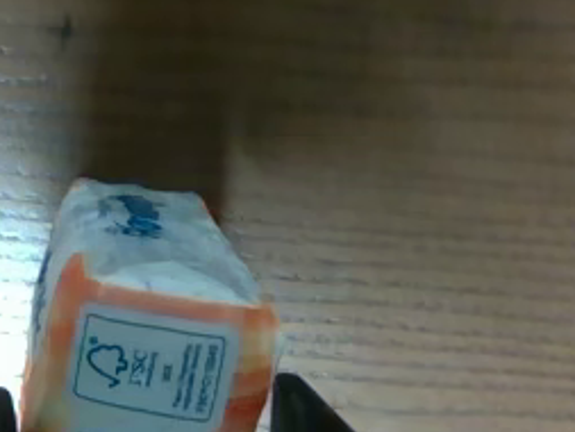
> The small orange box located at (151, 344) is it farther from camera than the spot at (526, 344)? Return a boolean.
False
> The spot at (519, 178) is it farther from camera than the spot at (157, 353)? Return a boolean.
True
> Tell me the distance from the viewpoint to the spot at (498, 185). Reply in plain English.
Roughly 14.3 cm.
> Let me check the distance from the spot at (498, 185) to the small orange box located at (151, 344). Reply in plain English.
approx 8.2 cm
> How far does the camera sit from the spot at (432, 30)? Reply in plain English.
I'd say 13.4 cm.
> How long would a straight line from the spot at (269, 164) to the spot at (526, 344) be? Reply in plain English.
Roughly 6.0 cm.
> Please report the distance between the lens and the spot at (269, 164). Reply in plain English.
13.4 cm, roughly.
